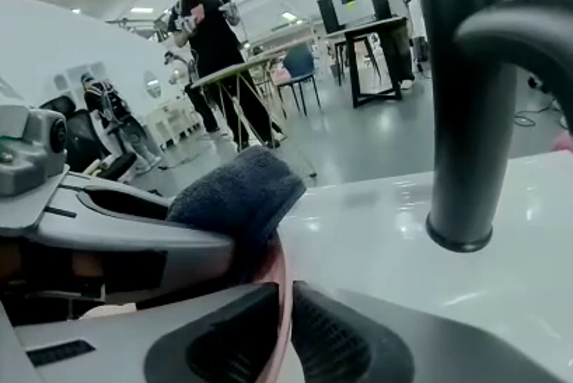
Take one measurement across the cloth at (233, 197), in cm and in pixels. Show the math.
Actual size ≈ 5.8 cm
Opposite edges: (209, 172), (273, 239)
Size in the image = √((273 - 209)² + (239 - 172)²) = 93 px
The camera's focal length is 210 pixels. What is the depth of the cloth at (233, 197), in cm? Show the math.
Depth = focal length × actual size / size in the image = 210 × 5.8 / 93 = 13.1 cm
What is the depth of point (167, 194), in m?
1.72
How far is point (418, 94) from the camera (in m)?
1.79
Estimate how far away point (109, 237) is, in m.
0.06
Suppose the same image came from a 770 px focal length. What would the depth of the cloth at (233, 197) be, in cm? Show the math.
Depth = focal length × actual size / size in the image = 770 × 5.8 / 93 = 48.0 cm
